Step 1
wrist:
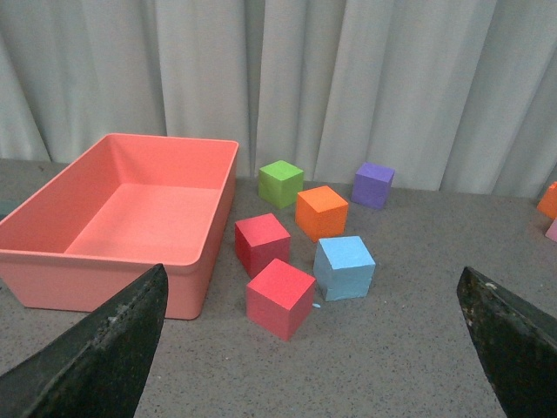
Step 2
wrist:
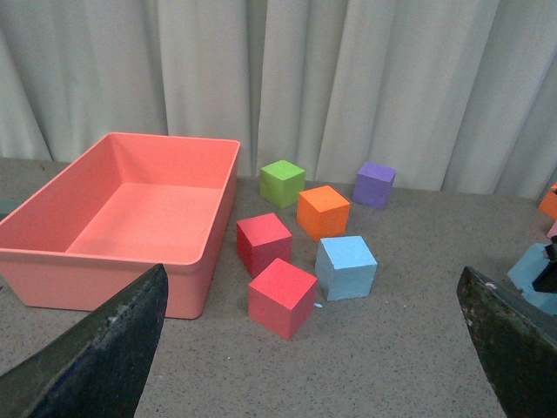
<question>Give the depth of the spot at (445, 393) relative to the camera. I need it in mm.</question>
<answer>363</answer>
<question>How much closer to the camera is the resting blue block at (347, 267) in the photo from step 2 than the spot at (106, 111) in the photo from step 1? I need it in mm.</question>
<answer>241</answer>
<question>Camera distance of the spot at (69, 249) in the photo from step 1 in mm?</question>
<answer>514</answer>
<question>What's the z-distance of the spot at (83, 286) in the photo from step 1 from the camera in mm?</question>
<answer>389</answer>
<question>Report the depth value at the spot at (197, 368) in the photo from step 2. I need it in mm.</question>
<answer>371</answer>
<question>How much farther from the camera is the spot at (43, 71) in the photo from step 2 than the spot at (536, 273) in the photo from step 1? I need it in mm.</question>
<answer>135</answer>
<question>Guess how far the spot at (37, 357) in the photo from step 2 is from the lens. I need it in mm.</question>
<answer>64</answer>
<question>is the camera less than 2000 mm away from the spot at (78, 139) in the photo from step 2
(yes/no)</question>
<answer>yes</answer>
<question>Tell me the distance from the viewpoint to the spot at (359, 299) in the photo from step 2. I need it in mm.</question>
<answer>466</answer>
